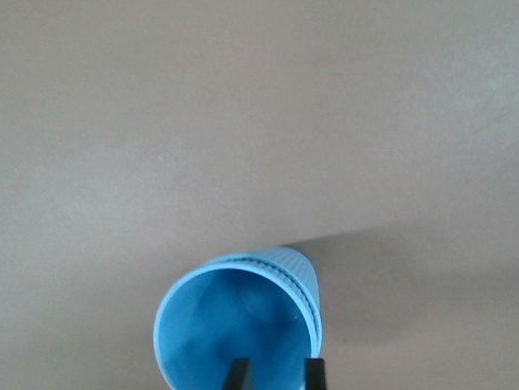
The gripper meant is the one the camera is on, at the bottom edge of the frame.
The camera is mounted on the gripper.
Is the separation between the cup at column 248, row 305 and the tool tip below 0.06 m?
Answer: no
